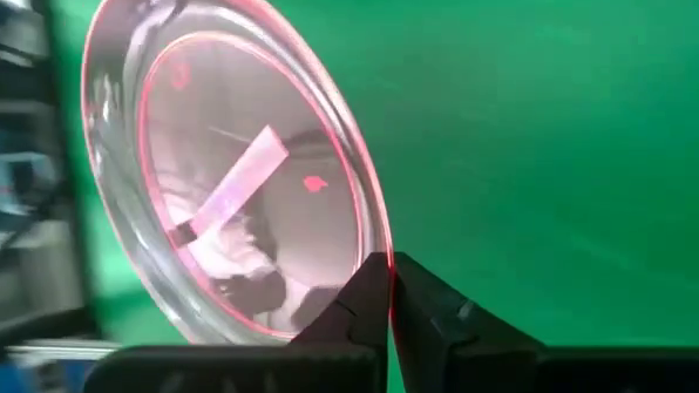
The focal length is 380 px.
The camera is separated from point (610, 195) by 0.11 metres.
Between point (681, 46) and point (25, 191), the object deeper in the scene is point (25, 191).
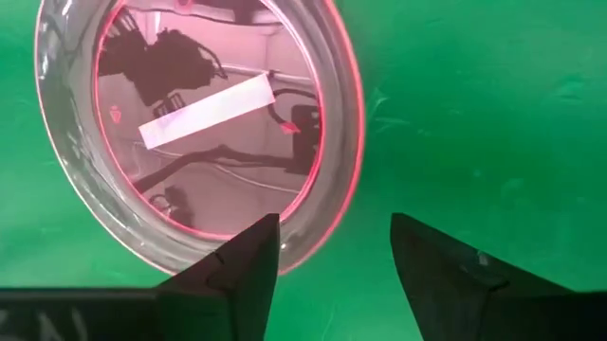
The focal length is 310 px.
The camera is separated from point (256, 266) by 0.07 metres.
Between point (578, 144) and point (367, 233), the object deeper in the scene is point (367, 233).
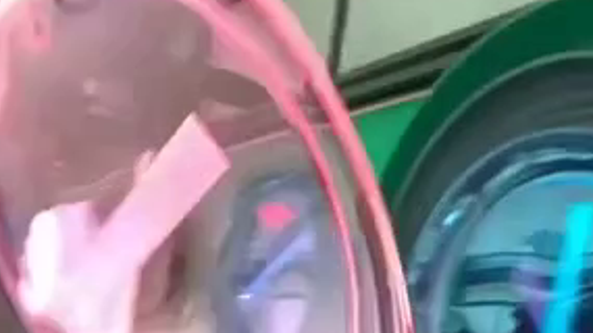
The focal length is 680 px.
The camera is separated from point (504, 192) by 0.29 metres.
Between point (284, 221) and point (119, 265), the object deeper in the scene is point (119, 265).
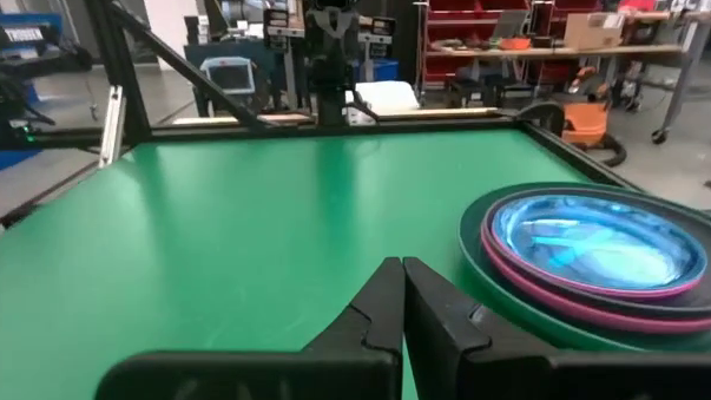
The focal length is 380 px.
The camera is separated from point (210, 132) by 0.74 metres.
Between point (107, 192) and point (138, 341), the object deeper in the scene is point (107, 192).
